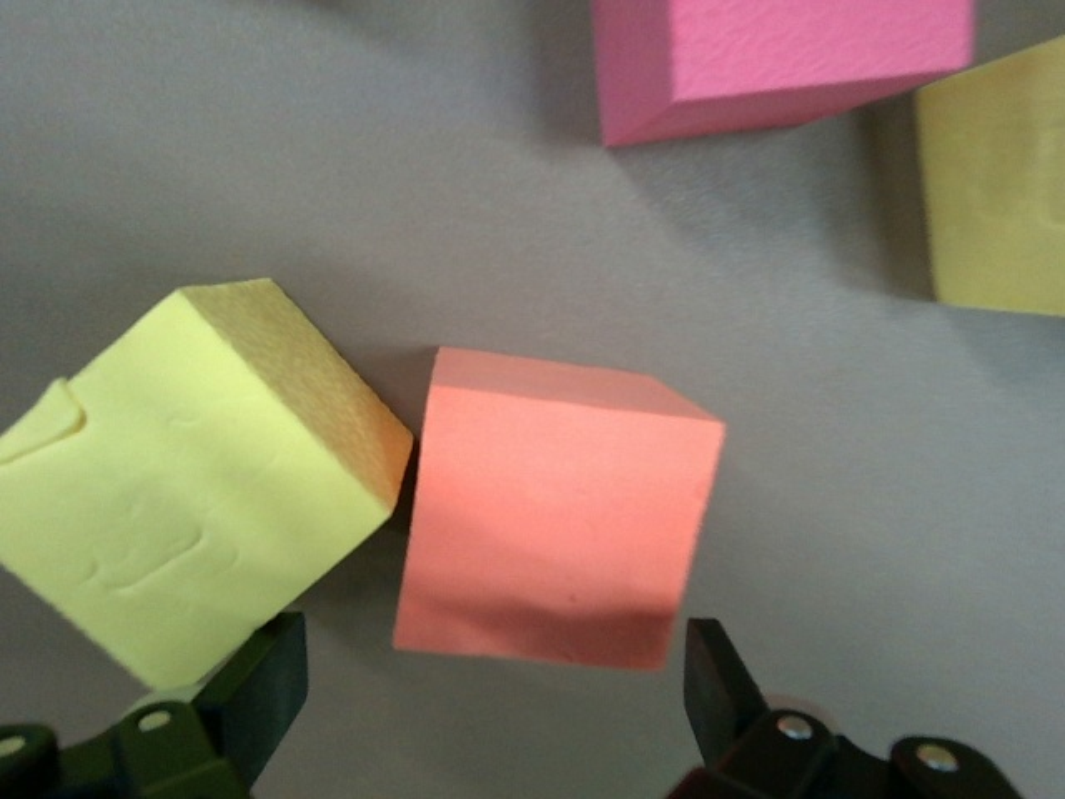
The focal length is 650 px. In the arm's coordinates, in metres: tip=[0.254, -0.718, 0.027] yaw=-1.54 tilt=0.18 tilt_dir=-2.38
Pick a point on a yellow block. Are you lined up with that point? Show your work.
Yellow block: pixel (182, 485)
Going straight down, the gripper lands at: (490, 583)
Offset right in the image: about -0.058 m
Offset up in the image: about 0.058 m
Image right, in the arm's axes = (cos(yaw), sin(yaw)) = (cos(-1.54), sin(-1.54)) = (0.031, -1.000)
Image up, in the arm's axes = (-sin(yaw), cos(yaw)) = (1.000, 0.031)
Move = offset right * image right + offset up * image up = -0.058 * (0.031, -1.000) + 0.058 * (1.000, 0.031) = (0.056, 0.060) m
Goal = tip + move = (0.254, -0.718) + (0.056, 0.060) = (0.310, -0.658) m
Distance to move = sqrt(0.056^2 + 0.060^2) = 0.082 m
Lined up (within 0.02 m)? 0.082 >= 0.02, so no
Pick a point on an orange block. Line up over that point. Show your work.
Orange block: pixel (558, 508)
Going straight down, the gripper lands at: (490, 583)
Offset right in the image: about 0.012 m
Offset up in the image: about 0.047 m
Image right, in the arm's axes = (cos(yaw), sin(yaw)) = (cos(-1.54), sin(-1.54)) = (0.031, -1.000)
Image up, in the arm's axes = (-sin(yaw), cos(yaw)) = (1.000, 0.031)
Move = offset right * image right + offset up * image up = 0.012 * (0.031, -1.000) + 0.047 * (1.000, 0.031) = (0.047, -0.011) m
Goal = tip + move = (0.254, -0.718) + (0.047, -0.011) = (0.301, -0.729) m
Distance to move = sqrt(0.047^2 + (-0.011)^2) = 0.048 m
Lined up to begin with (within 0.02 m)? 0.048 >= 0.02, so no
